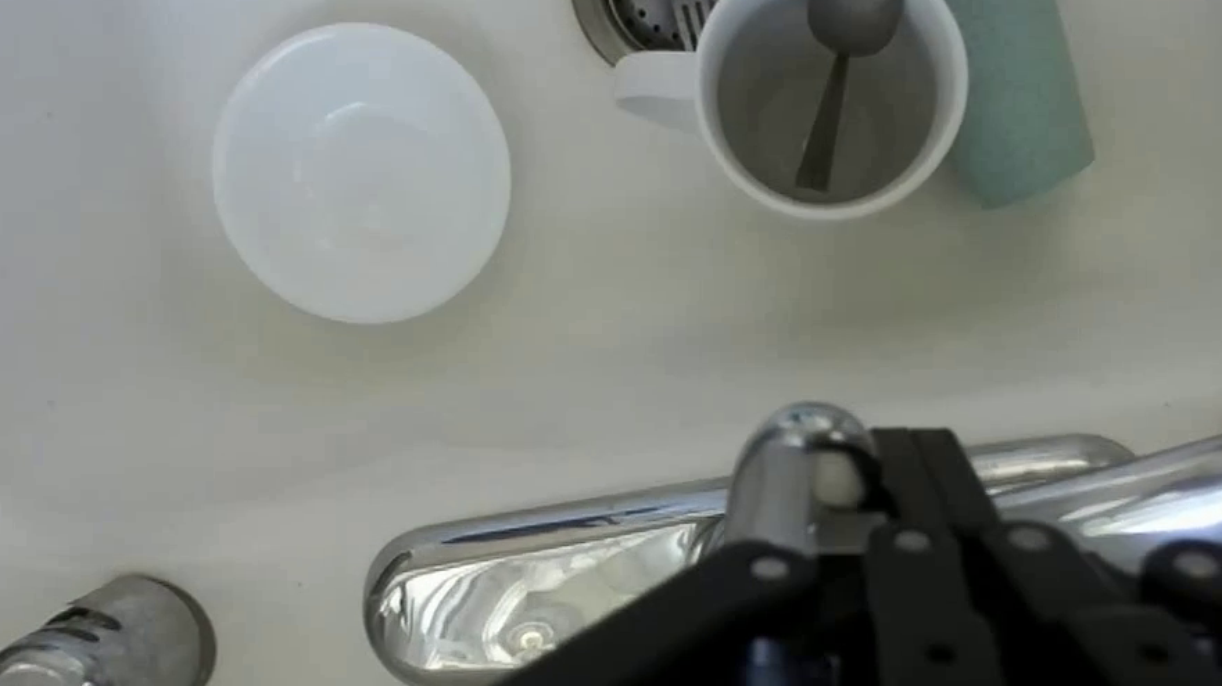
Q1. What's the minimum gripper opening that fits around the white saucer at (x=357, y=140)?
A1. 139 millimeters

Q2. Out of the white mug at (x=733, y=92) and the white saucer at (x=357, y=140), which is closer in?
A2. the white mug

